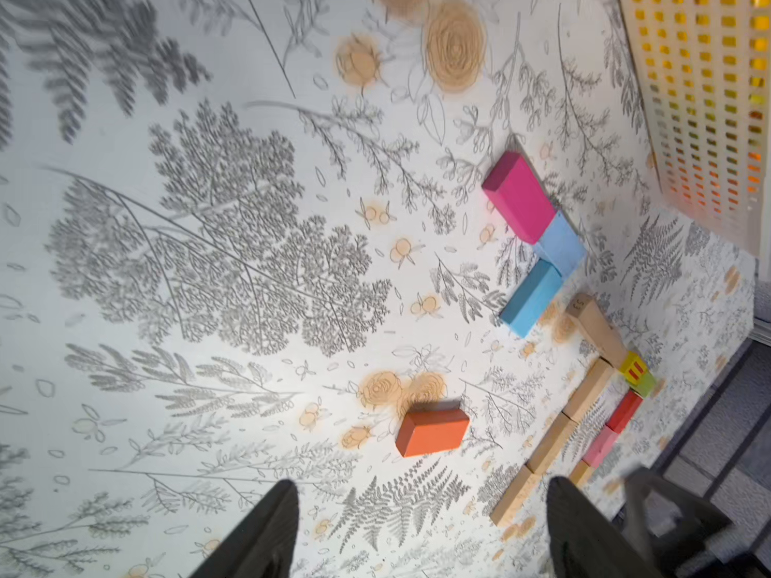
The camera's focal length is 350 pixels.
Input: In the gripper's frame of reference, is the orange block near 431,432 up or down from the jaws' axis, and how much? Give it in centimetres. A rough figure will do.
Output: down: 13
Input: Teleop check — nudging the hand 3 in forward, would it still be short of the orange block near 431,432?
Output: Yes
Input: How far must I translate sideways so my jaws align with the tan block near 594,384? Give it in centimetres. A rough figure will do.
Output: right: 21
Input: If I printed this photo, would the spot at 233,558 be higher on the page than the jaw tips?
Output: No
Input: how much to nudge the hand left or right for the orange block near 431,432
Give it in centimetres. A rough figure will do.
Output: right: 1
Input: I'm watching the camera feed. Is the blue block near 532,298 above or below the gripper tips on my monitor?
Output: Above
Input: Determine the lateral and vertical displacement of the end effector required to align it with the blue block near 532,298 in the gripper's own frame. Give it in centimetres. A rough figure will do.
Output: right: 9; down: 4
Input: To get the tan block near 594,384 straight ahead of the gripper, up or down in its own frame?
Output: down
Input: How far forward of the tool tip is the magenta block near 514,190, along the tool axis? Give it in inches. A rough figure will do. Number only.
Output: 7
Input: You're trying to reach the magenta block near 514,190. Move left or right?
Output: right
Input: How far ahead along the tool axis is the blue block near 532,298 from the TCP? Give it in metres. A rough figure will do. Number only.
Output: 0.19
